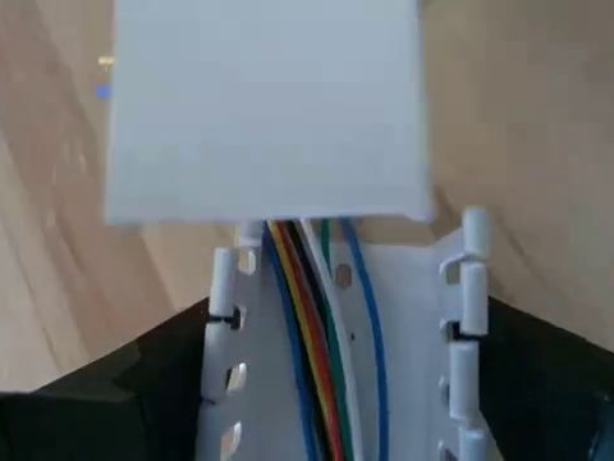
[INFO] spatial distance the surface at column 587, row 311 to the surface at column 63, row 223: 170 mm.
[INFO] the surface at column 9, row 342 z-depth: 132 mm.
[INFO] depth at the surface at column 591, row 443: 60 mm.
[INFO] direct distance the surface at column 591, row 443–the surface at column 9, row 342: 156 mm.
[INFO] range the surface at column 514, row 195 to the surface at column 544, row 151: 18 mm.
[INFO] the surface at column 544, row 151 depth from viewpoint: 135 mm.
[INFO] the surface at column 70, row 186 depth value: 143 mm.
